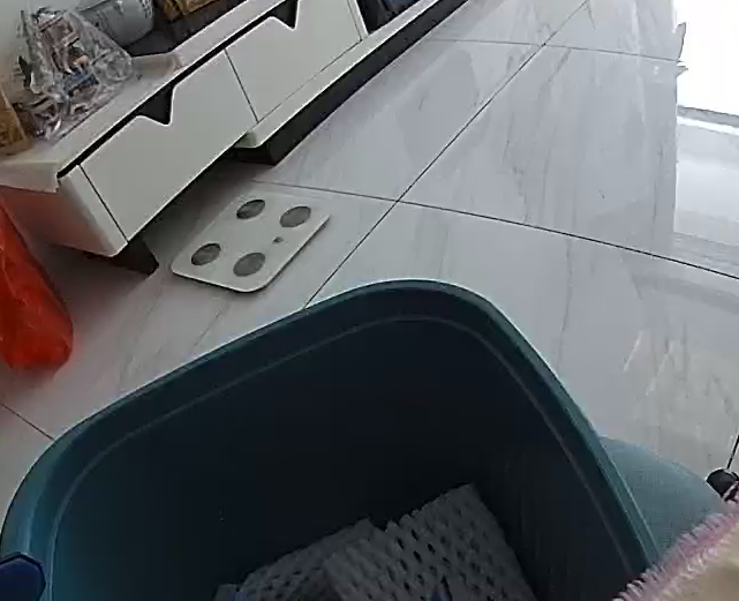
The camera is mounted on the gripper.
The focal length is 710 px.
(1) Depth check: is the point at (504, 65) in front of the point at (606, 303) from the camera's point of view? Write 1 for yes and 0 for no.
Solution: 0
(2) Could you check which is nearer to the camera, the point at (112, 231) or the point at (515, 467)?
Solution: The point at (515, 467).
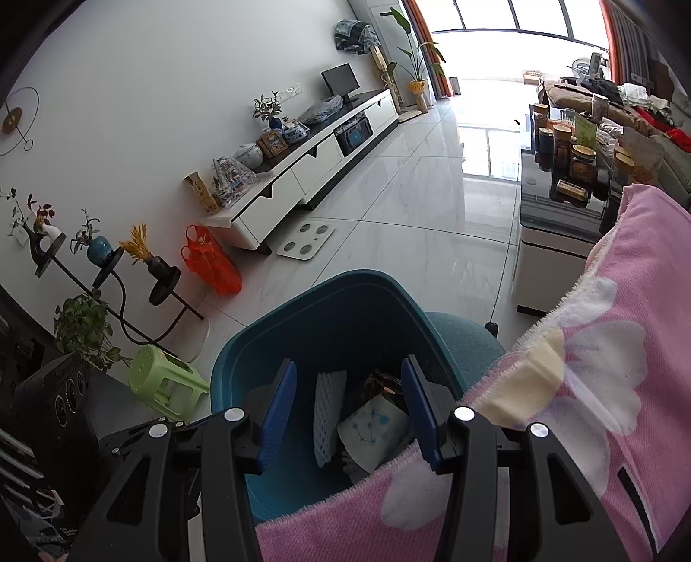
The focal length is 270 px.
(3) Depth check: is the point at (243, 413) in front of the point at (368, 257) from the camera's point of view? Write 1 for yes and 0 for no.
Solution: 1
